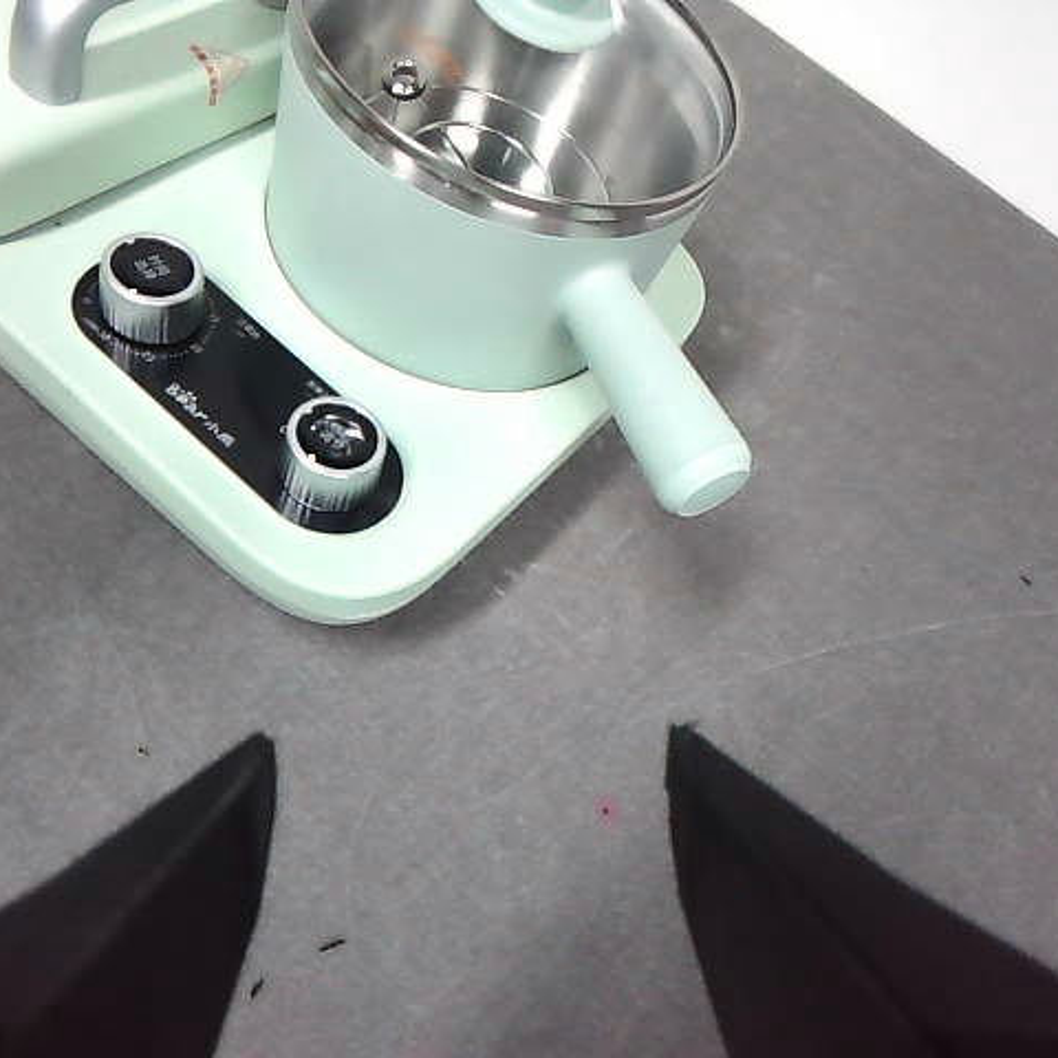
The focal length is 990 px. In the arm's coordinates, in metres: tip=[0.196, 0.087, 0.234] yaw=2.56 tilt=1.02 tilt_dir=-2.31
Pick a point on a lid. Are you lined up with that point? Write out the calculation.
Lid: pixel (547, 115)
Where the gripper would land, going straight down: (285, 1051)
Offset right in the image ≈ 0.050 m
Offset up in the image ≈ 0.296 m
Image right, in the arm's axes = (cos(yaw), sin(yaw)) = (cos(2.56), sin(2.56)) = (-0.836, 0.549)
Image up, in the arm's axes = (-sin(yaw), cos(yaw)) = (-0.549, -0.836)
Move = offset right × image right + offset up × image up = 0.050 × (-0.836, 0.549) + 0.296 × (-0.549, -0.836) = (-0.204, -0.220) m
Target = tip + move = (0.196, 0.087) + (-0.204, -0.220) = (-0.008, -0.133) m
Distance to move = √((-0.204)² + (-0.220)²) = 0.300 m
Lined up (within 0.02 m)? 0.300 ≥ 0.02, so no
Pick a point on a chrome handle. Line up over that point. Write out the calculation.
Chrome handle: pixel (47, 67)
Where the gripper would land, going straight down: (285, 1051)
Offset right in the image ≈ -0.120 m
Offset up in the image ≈ 0.263 m
Image right, in the arm's axes = (cos(yaw), sin(yaw)) = (cos(2.56), sin(2.56)) = (-0.836, 0.549)
Image up, in the arm's axes = (-sin(yaw), cos(yaw)) = (-0.549, -0.836)
Move = offset right × image right + offset up × image up = -0.120 × (-0.836, 0.549) + 0.263 × (-0.549, -0.836) = (-0.044, -0.286) m
Target = tip + move = (0.196, 0.087) + (-0.044, -0.286) = (0.152, -0.199) m
Distance to move = √((-0.044)² + (-0.286)²) = 0.289 m
Lined up before the move (within 0.02 m)? 0.289 ≥ 0.02, so no
